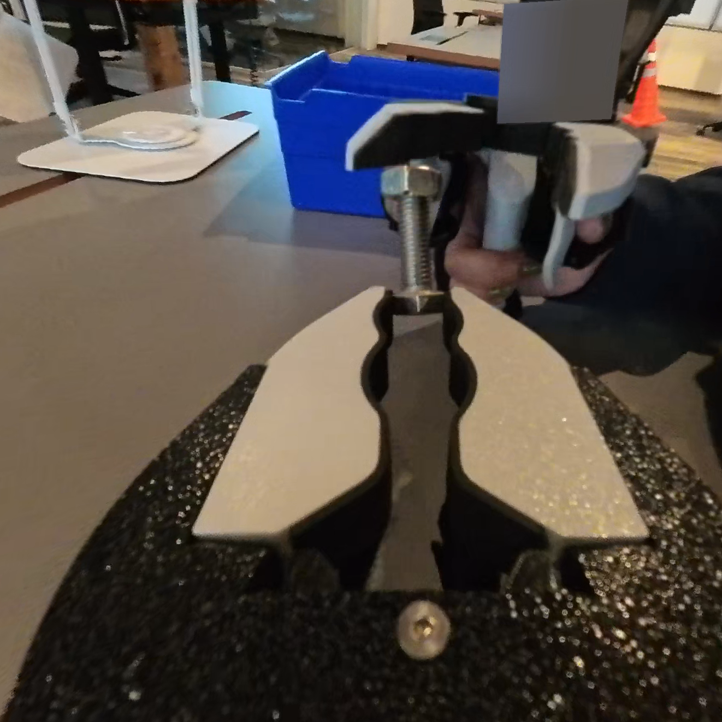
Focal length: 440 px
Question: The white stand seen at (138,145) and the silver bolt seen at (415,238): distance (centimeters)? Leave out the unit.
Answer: 48.6

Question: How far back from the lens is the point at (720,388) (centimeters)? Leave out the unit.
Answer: 24.3

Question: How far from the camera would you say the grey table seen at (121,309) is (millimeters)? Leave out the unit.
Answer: 289

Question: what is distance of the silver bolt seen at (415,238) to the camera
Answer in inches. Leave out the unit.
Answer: 4.7

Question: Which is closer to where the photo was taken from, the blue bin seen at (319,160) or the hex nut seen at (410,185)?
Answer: hex nut

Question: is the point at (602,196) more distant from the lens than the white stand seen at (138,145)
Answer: no

